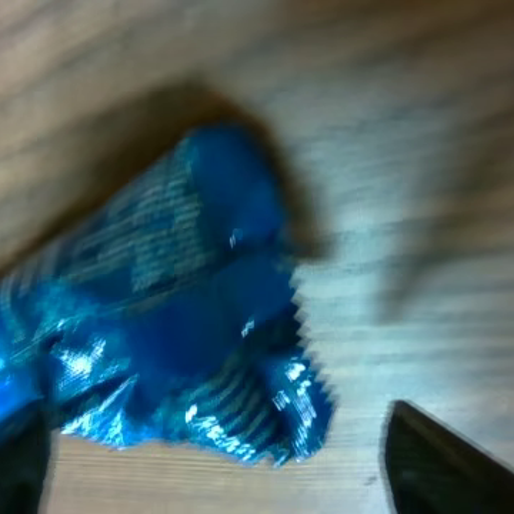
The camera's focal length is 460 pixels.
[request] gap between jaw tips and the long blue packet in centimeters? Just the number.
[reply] 3
